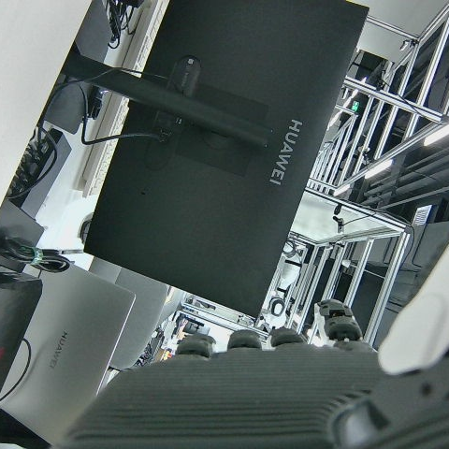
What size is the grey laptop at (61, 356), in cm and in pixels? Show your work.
Real span ≈ 31.6 cm
Edge pixels: (33, 431), (93, 274)
Span in pixels = √((93 − 33)² + (431 − 274)²) = 168 px
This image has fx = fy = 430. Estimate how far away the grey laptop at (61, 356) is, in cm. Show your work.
Distance from the camera = focal length × real span / span in pixels = 430 × 31.6 / 168 = 80.9 cm
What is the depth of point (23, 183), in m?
0.650
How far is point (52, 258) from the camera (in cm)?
66.4
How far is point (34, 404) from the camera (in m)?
0.820
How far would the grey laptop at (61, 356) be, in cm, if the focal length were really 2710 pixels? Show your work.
Distance from the camera = focal length × real span / span in pixels = 2710 × 31.6 / 168 = 509.7 cm
